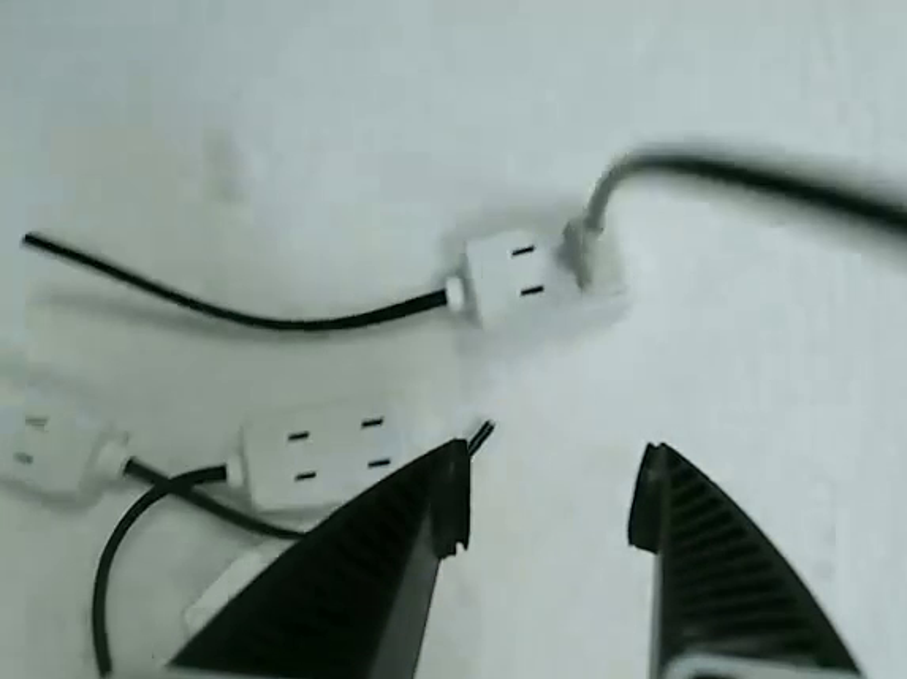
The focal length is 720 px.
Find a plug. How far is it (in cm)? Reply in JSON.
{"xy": [60, 451], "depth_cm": 23.3}
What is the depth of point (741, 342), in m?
0.216
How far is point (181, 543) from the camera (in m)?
0.229
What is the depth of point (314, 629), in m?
0.088
